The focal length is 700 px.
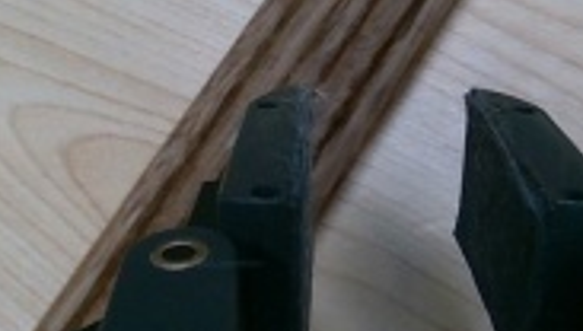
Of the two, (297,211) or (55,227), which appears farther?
(55,227)

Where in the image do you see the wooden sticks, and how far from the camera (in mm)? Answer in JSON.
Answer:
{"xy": [361, 11], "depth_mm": 139}

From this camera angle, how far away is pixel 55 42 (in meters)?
0.149

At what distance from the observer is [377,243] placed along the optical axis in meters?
0.126

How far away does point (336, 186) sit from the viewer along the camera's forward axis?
130 millimetres

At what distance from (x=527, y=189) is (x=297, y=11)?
0.257 feet

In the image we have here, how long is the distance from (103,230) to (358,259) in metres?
0.046

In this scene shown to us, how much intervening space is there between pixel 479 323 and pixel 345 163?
0.037 m

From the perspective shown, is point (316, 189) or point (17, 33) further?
point (17, 33)

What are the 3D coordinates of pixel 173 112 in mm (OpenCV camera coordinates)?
(-23, -11, 140)

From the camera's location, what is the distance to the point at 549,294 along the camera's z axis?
7.4 centimetres

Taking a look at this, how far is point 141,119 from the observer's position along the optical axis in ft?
0.460

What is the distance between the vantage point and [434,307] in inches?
4.75

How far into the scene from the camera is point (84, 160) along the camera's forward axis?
138 millimetres

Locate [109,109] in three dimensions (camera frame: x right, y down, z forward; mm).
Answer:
(-36, -11, 142)

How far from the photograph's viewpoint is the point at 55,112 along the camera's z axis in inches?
5.63

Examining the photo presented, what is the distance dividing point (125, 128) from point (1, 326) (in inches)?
1.66

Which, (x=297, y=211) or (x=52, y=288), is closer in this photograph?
(x=297, y=211)
